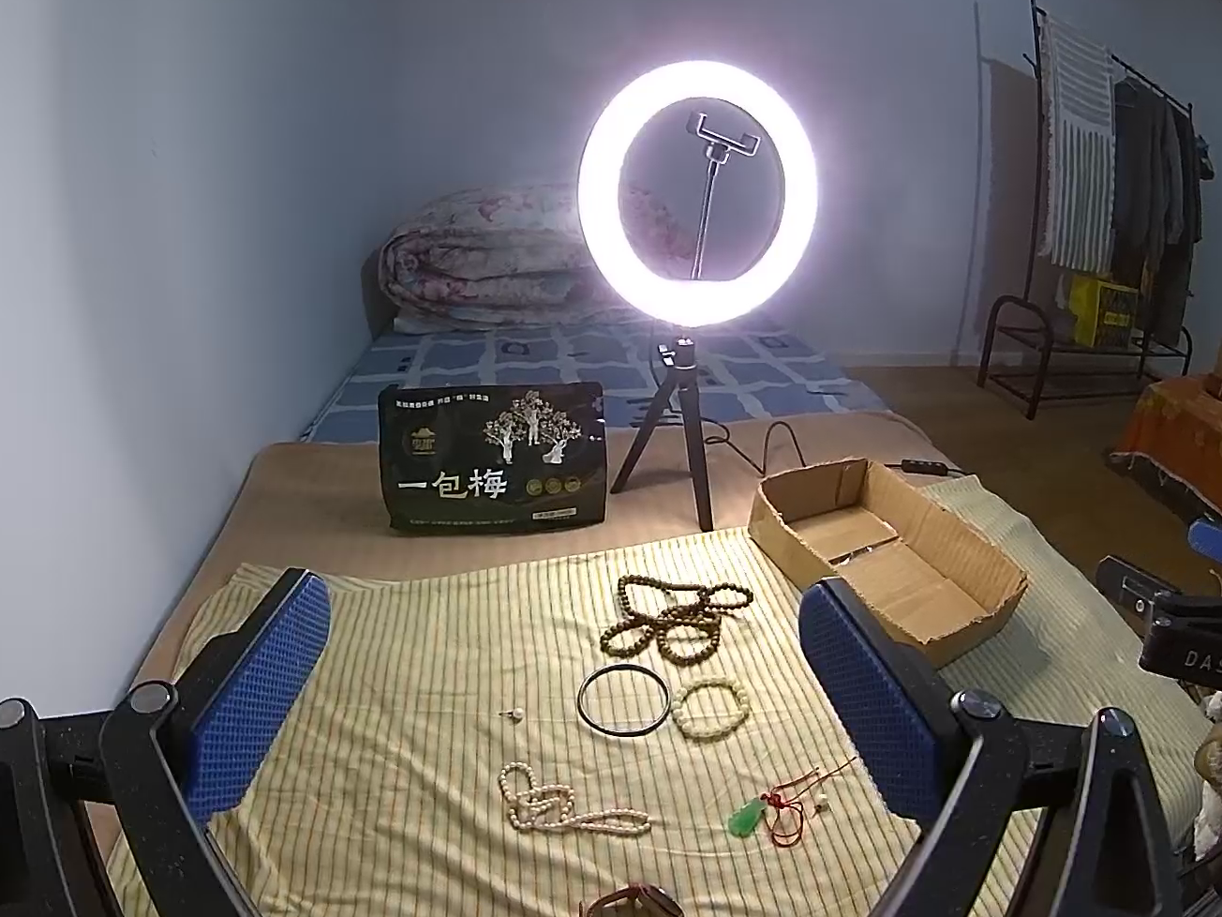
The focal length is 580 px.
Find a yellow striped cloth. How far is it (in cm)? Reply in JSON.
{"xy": [417, 668], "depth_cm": 42.3}
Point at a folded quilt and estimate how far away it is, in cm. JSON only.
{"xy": [492, 255], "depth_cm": 128.7}
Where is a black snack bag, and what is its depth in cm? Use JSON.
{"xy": [492, 461], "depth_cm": 58.8}
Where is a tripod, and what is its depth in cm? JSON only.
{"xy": [685, 362], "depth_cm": 58.7}
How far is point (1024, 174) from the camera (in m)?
1.683
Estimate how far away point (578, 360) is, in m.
1.143
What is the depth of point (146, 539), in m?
0.443
